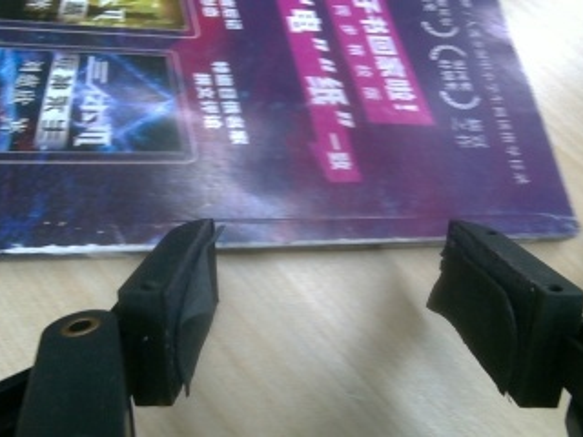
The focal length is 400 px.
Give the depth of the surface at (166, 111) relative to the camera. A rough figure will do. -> roughly 12 centimeters
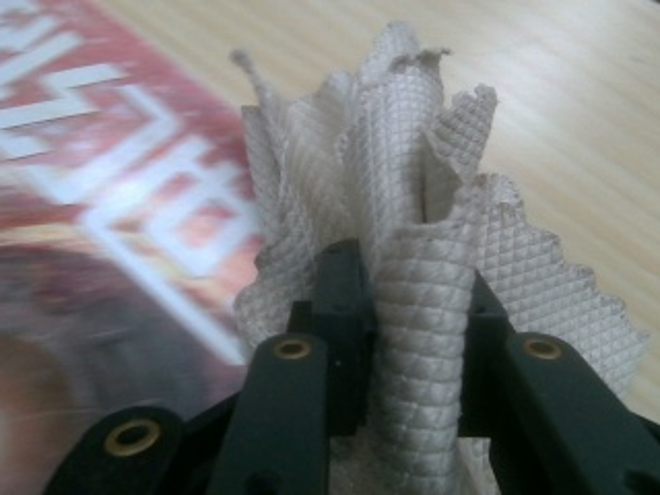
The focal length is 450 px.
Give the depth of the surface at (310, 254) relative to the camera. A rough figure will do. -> roughly 10 centimeters
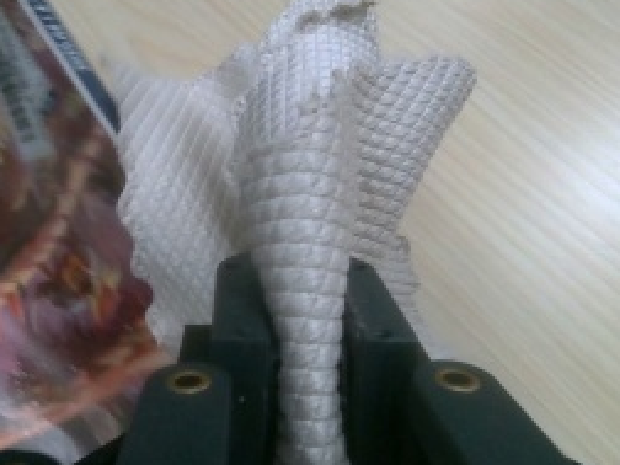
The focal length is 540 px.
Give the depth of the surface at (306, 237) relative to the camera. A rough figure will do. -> roughly 8 centimeters
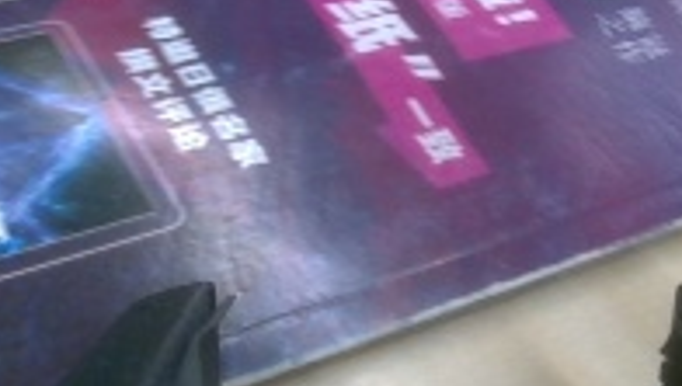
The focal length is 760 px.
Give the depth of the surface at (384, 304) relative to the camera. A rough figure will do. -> roughly 11 centimeters
